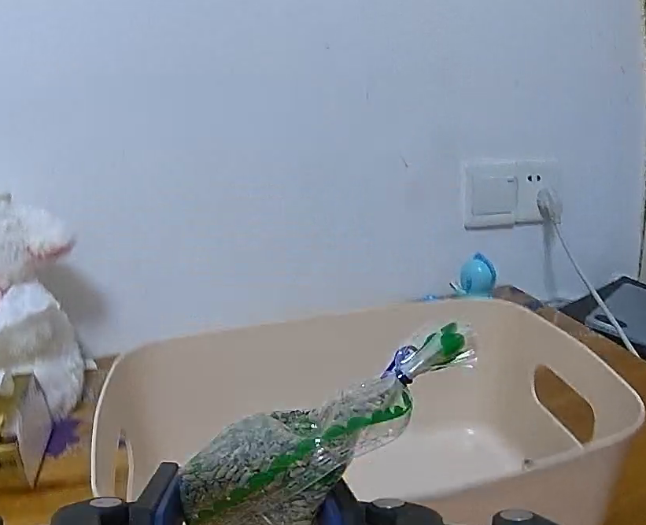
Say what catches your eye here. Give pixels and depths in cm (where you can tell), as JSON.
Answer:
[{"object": "clear seed bag", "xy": [296, 452]}, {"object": "beige bin", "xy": [610, 445], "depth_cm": 26.1}]

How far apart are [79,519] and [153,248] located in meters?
0.583

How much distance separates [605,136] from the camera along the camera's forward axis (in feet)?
2.800

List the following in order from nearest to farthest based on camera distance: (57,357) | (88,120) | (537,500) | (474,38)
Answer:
(537,500), (57,357), (88,120), (474,38)

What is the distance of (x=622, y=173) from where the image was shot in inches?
34.87

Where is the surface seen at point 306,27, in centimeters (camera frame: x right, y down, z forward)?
(-1.3, -27.3, 64.5)

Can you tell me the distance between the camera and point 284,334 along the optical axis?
424 mm

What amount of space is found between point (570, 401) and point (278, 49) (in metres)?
0.481

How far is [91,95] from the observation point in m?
0.578

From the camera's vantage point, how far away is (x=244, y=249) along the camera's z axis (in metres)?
0.687

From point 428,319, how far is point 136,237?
1.156 ft

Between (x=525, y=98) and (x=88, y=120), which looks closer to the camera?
(x=88, y=120)

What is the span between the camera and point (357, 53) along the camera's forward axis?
2.217 ft

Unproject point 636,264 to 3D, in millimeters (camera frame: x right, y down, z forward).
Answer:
(566, -13, 954)

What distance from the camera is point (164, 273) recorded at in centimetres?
66.0

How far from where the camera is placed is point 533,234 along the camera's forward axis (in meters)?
0.843

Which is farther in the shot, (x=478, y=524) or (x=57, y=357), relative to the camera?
(x=57, y=357)

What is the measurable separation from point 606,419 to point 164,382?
0.300 meters
